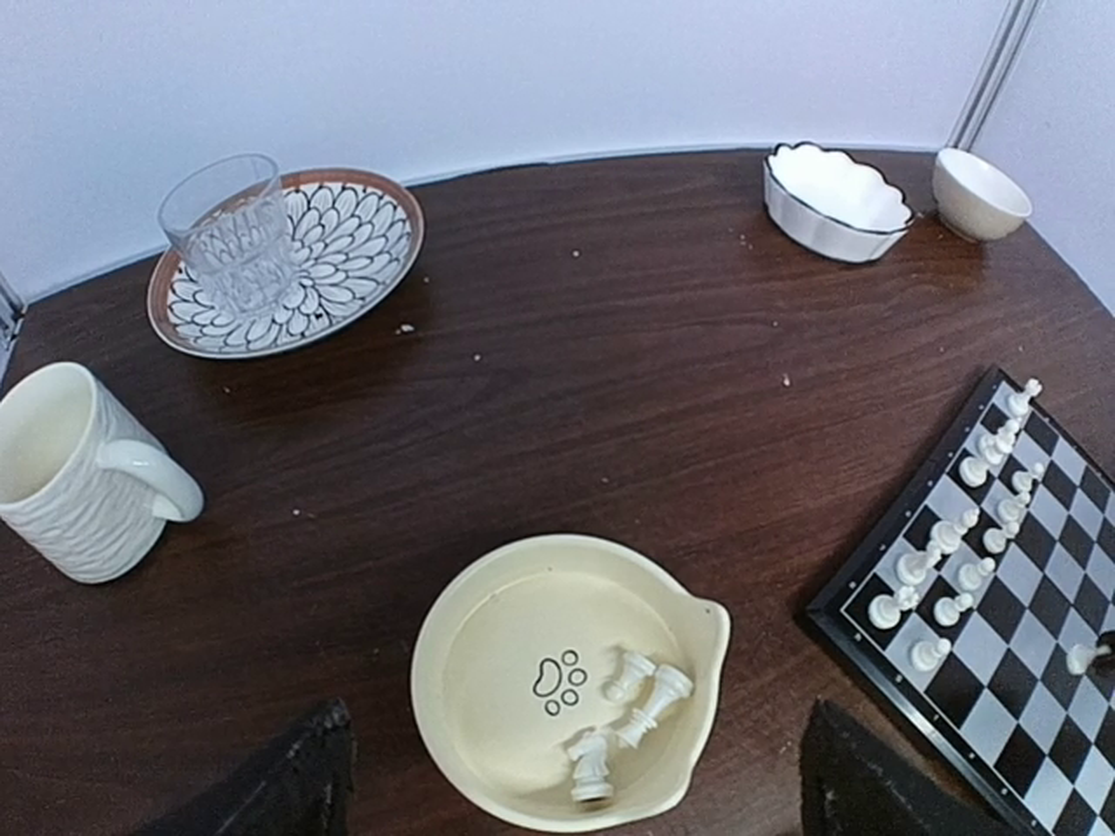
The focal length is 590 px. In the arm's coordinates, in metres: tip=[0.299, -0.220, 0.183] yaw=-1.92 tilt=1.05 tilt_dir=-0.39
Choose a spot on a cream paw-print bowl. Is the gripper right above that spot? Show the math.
Cream paw-print bowl: at (520, 645)
Spot straight below the gripper: (548, 775)
Gap right in the image ≈ -0.014 m
Gap up in the image ≈ 0.060 m
Image right, in the arm's axes = (cos(yaw), sin(yaw)) = (cos(-1.92), sin(-1.92)) = (-0.342, -0.940)
Image up, in the arm's axes = (-sin(yaw), cos(yaw)) = (0.940, -0.342)
Move = gap right × image right + gap up × image up = -0.014 × (-0.342, -0.940) + 0.060 × (0.940, -0.342) = (0.061, -0.007) m
Goal = tip + move = (0.299, -0.220) + (0.061, -0.007) = (0.360, -0.227) m
Distance to move = √(0.061² + (-0.007)²) = 0.061 m
Lined up (within 0.02 m)? 0.061 ≥ 0.02, so no
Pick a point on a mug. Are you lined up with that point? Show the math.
Mug: at (91, 488)
Spot straight below the gripper: (548, 775)
Gap right in the image ≈ -0.231 m
Gap up in the image ≈ 0.093 m
Image right, in the arm's axes = (cos(yaw), sin(yaw)) = (cos(-1.92), sin(-1.92)) = (-0.342, -0.940)
Image up, in the arm's axes = (-sin(yaw), cos(yaw)) = (0.940, -0.342)
Move = gap right × image right + gap up × image up = -0.231 × (-0.342, -0.940) + 0.093 × (0.940, -0.342) = (0.166, 0.185) m
Goal = tip + move = (0.299, -0.220) + (0.166, 0.185) = (0.465, -0.035) m
Distance to move = √(0.166² + 0.185²) = 0.249 m
Lined up (within 0.02 m)? 0.249 ≥ 0.02, so no
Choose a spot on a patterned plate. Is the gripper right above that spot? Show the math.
Patterned plate: at (354, 222)
Spot straight below the gripper: (548, 775)
Gap right in the image ≈ -0.165 m
Gap up in the image ≈ 0.362 m
Image right, in the arm's axes = (cos(yaw), sin(yaw)) = (cos(-1.92), sin(-1.92)) = (-0.342, -0.940)
Image up, in the arm's axes = (-sin(yaw), cos(yaw)) = (0.940, -0.342)
Move = gap right × image right + gap up × image up = -0.165 × (-0.342, -0.940) + 0.362 × (0.940, -0.342) = (0.397, 0.031) m
Goal = tip + move = (0.299, -0.220) + (0.397, 0.031) = (0.696, -0.189) m
Distance to move = √(0.397² + 0.031²) = 0.398 m
Lined up (within 0.02 m)? 0.398 ≥ 0.02, so no
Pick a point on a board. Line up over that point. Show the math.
Board: at (1023, 727)
Spot straight below the gripper: (548, 775)
Gap right in the image ≈ 0.255 m
Gap up in the image ≈ -0.005 m (as if seen from straight overhead; perspective puts the point's pixel above the landing spot)
Image right, in the arm's axes = (cos(yaw), sin(yaw)) = (cos(-1.92), sin(-1.92)) = (-0.342, -0.940)
Image up, in the arm's axes = (-sin(yaw), cos(yaw)) = (0.940, -0.342)
Move = gap right × image right + gap up × image up = 0.255 × (-0.342, -0.940) + (-0.005) × (0.940, -0.342) = (-0.092, -0.238) m
Goal = tip + move = (0.299, -0.220) + (-0.092, -0.238) = (0.207, -0.458) m
Distance to move = √((-0.092)² + (-0.238)²) = 0.255 m
Lined up before moving (within 0.02 m)? 0.255 ≥ 0.02, so no
